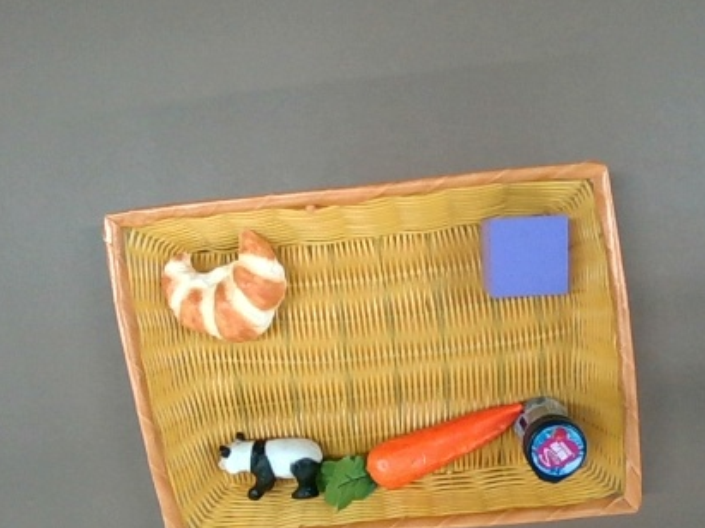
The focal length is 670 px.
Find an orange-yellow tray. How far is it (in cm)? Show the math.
Location: (150, 429)
Opposite edges: (133, 386), (631, 335)
Size in the image = √((631 - 133)² + (386 - 335)²) = 501 px
Actual size ≈ 39.6 cm
Depth = focal length · actual size / size in the image = 670 · 39.6 / 501 = 53.0 cm
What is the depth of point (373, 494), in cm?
57.7
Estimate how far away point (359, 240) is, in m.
0.57
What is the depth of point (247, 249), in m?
0.54
